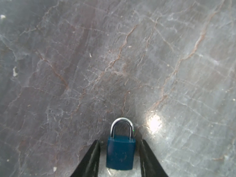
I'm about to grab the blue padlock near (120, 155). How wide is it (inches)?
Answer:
1.0 in
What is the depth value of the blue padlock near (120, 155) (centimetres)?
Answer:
8.8 cm
